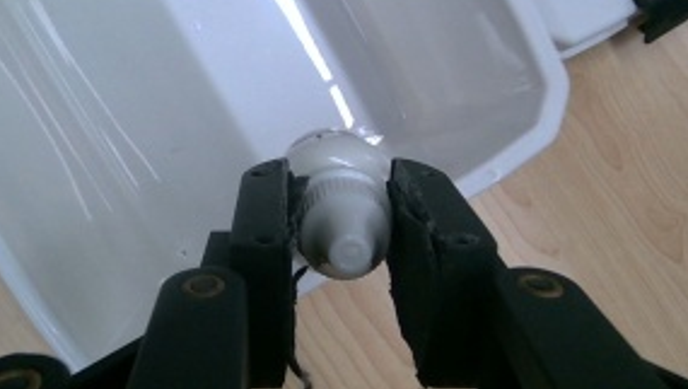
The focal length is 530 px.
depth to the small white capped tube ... 9.6 cm
